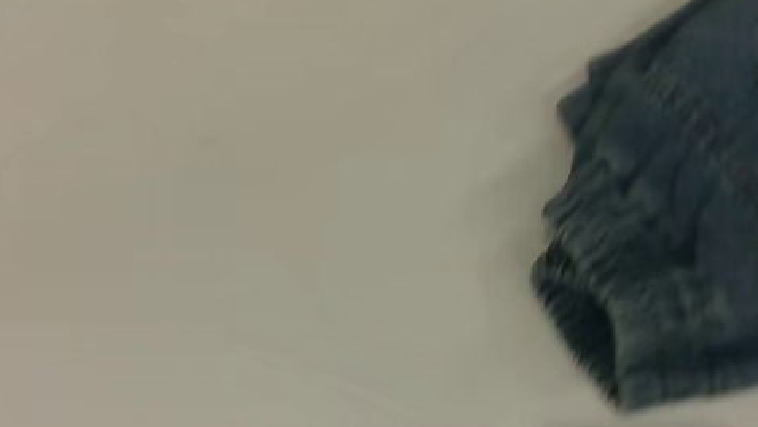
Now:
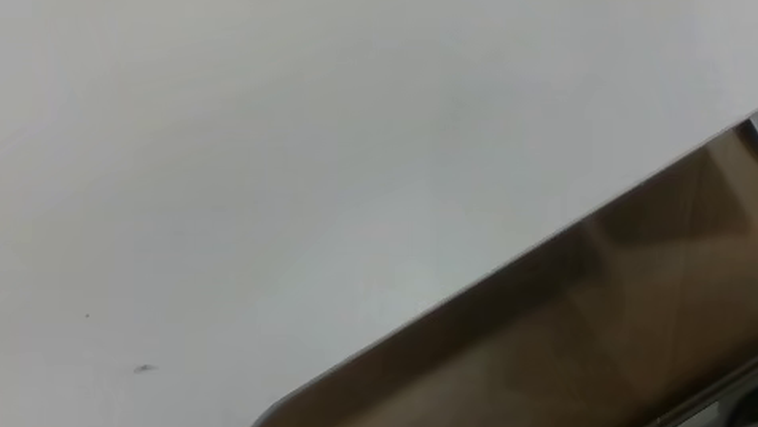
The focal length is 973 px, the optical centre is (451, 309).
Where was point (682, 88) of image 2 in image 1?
out of view
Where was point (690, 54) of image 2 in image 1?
out of view
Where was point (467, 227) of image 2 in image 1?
out of view
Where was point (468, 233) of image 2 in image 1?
out of view
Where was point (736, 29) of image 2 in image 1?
out of view
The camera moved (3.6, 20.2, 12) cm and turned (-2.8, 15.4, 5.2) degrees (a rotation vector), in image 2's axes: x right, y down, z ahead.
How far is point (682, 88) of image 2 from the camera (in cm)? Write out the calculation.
Match in image 1: out of view, so can't triangulate
Estimated depth ~ 40.2 cm
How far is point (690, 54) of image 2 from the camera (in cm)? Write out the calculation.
Match in image 1: out of view, so can't triangulate
Estimated depth ~ 40.8 cm
